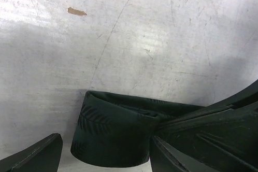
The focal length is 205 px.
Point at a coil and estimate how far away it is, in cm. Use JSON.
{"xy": [110, 137], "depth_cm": 13.6}
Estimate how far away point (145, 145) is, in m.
0.150
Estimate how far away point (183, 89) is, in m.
0.189
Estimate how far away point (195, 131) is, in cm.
15.2
